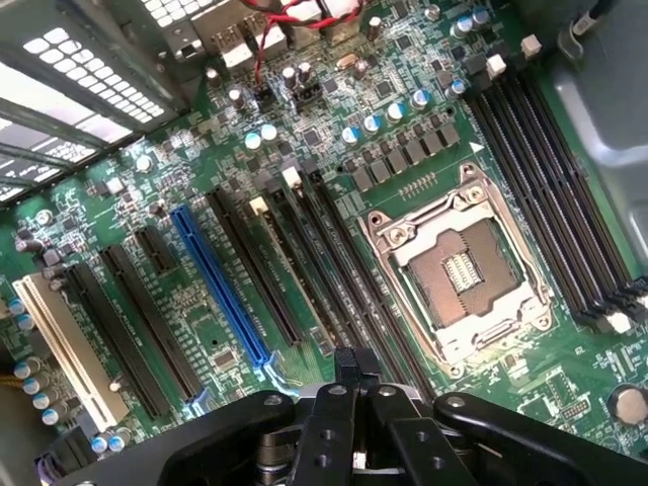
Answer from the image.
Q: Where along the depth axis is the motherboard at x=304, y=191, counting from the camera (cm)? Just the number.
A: 20.3
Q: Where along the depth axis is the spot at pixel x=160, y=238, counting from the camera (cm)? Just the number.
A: 20.6
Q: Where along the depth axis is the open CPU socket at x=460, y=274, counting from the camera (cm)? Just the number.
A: 21.5
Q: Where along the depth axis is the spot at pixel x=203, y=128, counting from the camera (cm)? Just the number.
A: 20.7
